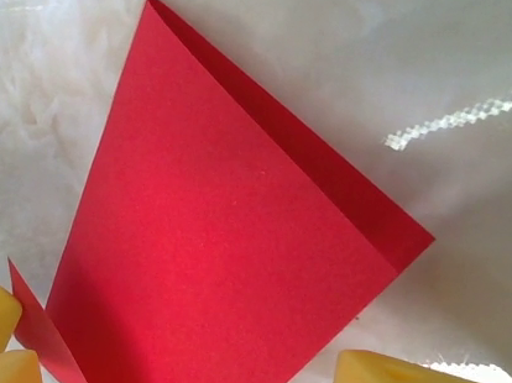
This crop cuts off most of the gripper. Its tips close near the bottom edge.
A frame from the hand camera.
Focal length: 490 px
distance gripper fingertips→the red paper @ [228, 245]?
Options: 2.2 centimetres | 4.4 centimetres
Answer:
4.4 centimetres
